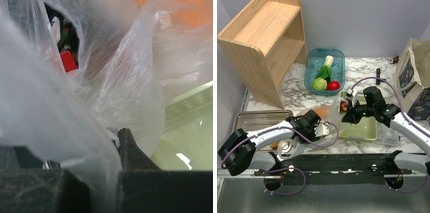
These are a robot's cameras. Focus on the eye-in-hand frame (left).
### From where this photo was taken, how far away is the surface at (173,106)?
22.8cm

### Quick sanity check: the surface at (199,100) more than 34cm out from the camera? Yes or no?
no

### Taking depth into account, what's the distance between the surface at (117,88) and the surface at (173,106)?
7.3cm

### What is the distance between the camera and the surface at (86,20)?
21.8cm

